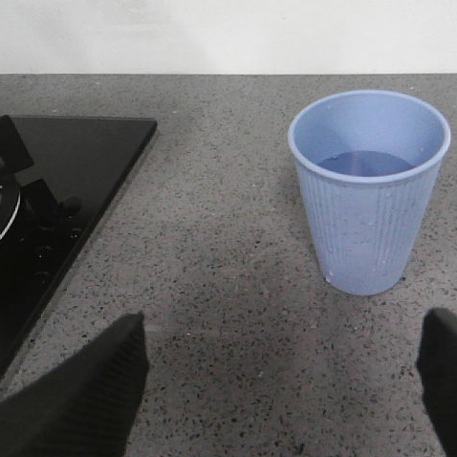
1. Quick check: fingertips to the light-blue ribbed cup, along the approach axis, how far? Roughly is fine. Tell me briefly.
4 inches along the approach axis.
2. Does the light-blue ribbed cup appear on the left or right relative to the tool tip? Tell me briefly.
Right, judging by the image.
